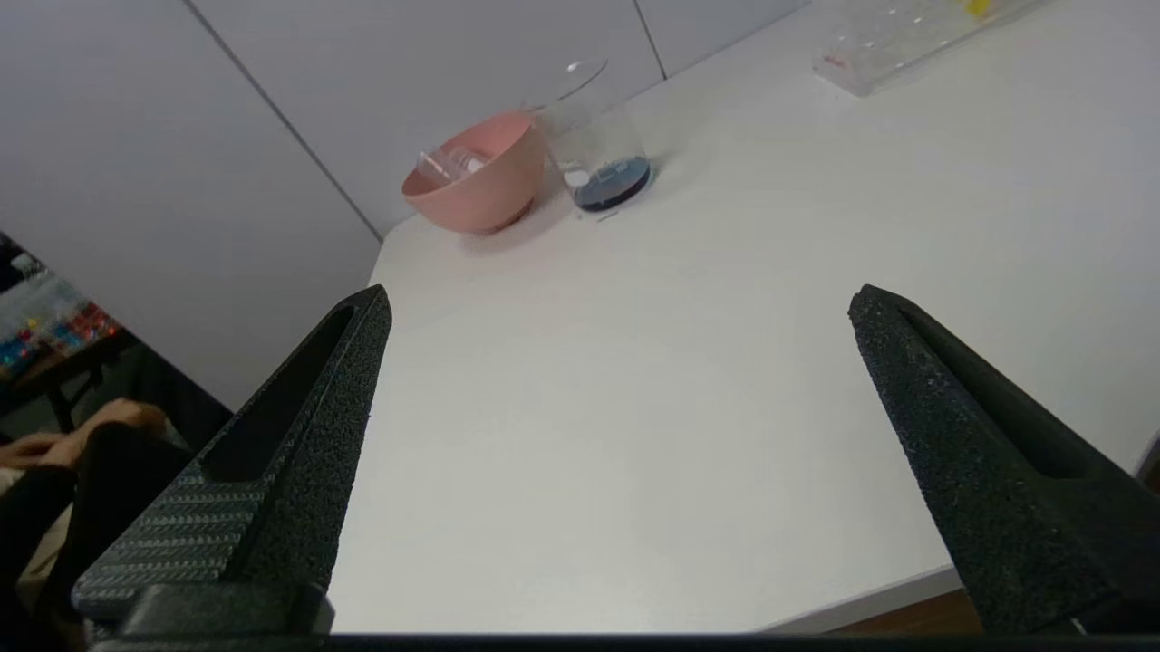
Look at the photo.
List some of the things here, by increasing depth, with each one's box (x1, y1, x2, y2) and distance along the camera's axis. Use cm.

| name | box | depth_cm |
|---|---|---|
| clear glass cup | [523, 60, 652, 213] | 45.8 |
| pink bowl | [401, 112, 546, 234] | 53.1 |

